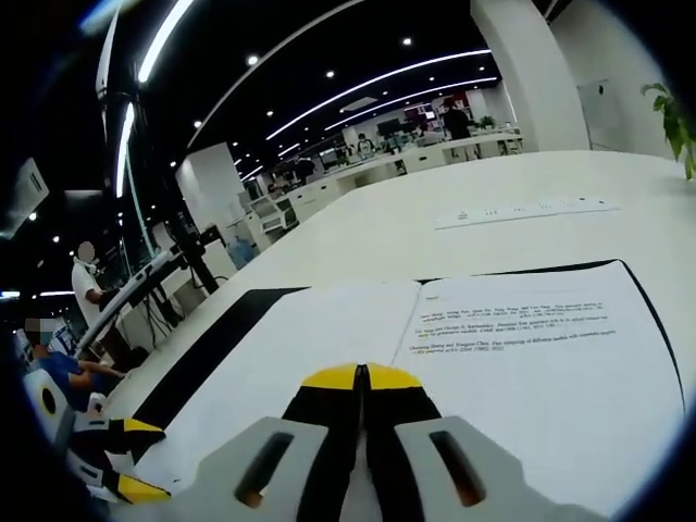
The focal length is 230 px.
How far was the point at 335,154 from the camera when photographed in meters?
5.25

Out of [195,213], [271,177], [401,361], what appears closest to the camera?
[401,361]

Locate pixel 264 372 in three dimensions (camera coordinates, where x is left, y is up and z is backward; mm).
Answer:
(76, -87, -164)

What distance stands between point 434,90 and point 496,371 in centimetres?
695.8

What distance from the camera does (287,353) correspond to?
0.18 meters

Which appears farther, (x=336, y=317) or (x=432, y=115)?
(x=432, y=115)

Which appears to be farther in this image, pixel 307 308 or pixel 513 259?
pixel 307 308

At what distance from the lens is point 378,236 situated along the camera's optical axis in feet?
1.15

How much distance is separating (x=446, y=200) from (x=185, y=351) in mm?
501

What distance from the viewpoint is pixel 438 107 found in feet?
16.06

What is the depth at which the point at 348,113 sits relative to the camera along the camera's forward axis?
503.0 cm

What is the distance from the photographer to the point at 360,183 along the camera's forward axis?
9.469 feet

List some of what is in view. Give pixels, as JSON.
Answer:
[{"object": "leafy plant", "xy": [676, 124]}]

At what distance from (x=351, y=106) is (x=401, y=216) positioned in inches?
234.40

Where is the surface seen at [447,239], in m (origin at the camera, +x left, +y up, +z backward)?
(-0.108, 0.032, -0.257)

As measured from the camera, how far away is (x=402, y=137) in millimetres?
4774

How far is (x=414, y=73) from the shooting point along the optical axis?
4.08m

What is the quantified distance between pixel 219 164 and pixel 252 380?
16.663 feet
